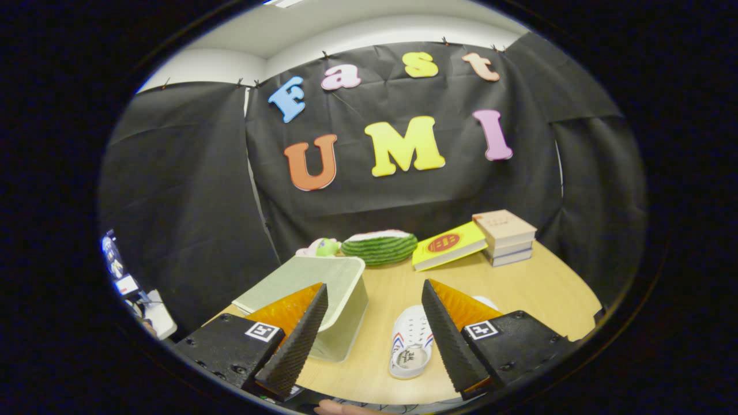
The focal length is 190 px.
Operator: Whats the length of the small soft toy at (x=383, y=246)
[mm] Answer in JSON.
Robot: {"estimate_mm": 291}
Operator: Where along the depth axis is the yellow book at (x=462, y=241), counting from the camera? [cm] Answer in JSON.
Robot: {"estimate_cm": 59.7}
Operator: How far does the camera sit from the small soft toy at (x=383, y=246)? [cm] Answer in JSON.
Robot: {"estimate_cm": 66.0}
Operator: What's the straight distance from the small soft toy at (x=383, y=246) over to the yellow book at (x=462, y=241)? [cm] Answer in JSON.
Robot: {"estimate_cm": 28.9}
